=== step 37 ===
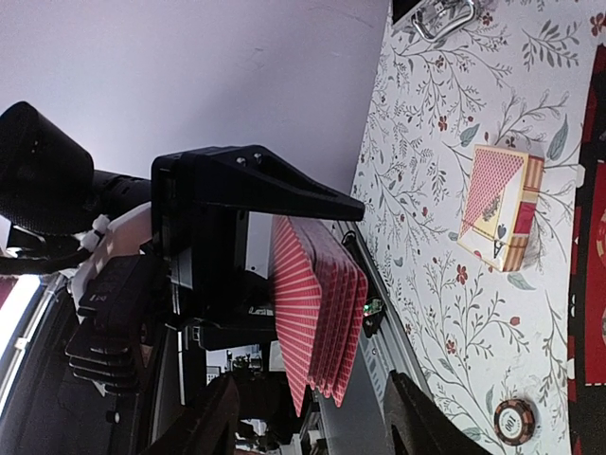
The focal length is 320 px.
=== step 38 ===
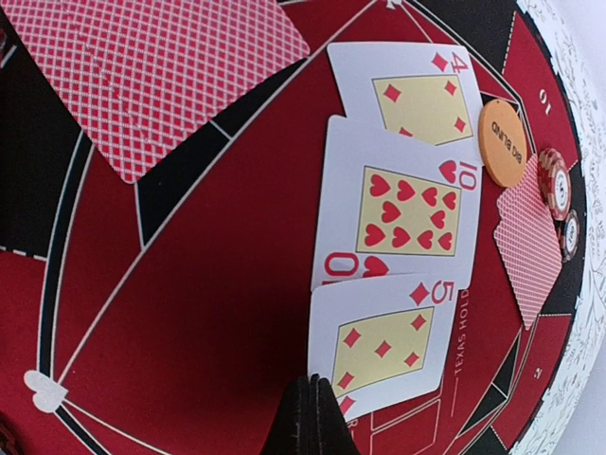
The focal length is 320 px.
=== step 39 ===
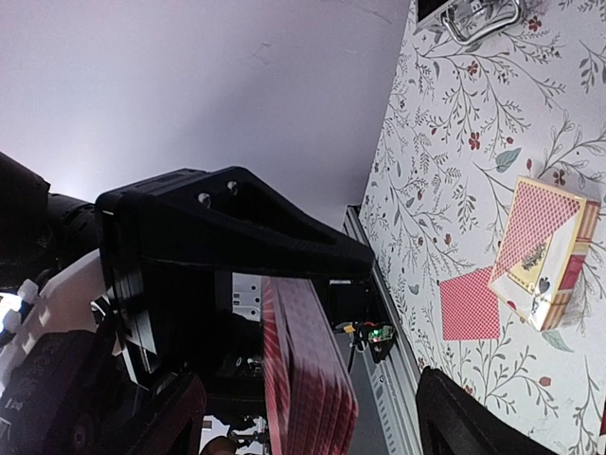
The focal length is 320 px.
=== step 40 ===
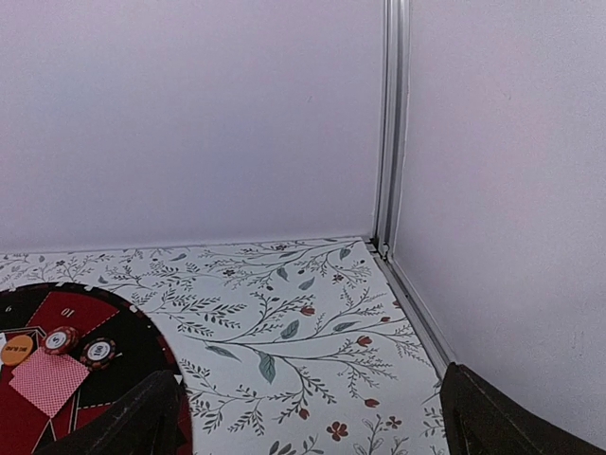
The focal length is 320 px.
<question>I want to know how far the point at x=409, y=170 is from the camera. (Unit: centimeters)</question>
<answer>Roughly 43.9 cm from the viewpoint.</answer>
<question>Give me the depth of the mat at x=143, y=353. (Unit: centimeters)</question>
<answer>I'd say 27.8 cm.</answer>
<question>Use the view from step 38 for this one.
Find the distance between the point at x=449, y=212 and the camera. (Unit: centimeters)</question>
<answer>That's 13.3 cm.</answer>
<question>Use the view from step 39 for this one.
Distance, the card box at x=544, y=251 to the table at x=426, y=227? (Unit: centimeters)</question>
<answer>19.4 cm or so.</answer>
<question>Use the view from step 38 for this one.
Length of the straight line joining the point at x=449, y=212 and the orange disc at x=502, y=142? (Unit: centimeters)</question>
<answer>Approximately 5.7 cm.</answer>
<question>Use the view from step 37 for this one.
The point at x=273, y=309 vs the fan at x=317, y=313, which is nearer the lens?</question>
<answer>The fan at x=317, y=313, by the look of it.</answer>
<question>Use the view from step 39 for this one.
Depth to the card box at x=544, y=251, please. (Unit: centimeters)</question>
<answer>Around 16.8 cm.</answer>
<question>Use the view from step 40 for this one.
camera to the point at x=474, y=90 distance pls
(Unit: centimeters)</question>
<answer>Its depth is about 26.5 cm.</answer>
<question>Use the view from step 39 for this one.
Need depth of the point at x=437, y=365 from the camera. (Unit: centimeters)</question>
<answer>I'd estimate 30.6 cm.</answer>
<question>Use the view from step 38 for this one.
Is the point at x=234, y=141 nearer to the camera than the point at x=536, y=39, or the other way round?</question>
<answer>The point at x=234, y=141 is nearer the lens.</answer>
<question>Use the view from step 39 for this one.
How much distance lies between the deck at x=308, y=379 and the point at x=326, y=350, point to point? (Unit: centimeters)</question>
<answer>It comes to 0.9 cm.</answer>
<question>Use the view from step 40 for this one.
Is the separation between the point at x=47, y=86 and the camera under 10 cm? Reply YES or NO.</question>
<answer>NO</answer>
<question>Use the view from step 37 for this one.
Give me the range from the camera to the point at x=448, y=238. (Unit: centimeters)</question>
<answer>Looks like 31.6 cm.</answer>
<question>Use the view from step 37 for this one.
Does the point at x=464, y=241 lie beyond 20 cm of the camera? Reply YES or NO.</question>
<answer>YES</answer>
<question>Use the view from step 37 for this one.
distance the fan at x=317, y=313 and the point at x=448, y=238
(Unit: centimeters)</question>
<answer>About 25.6 cm, straight-line.</answer>
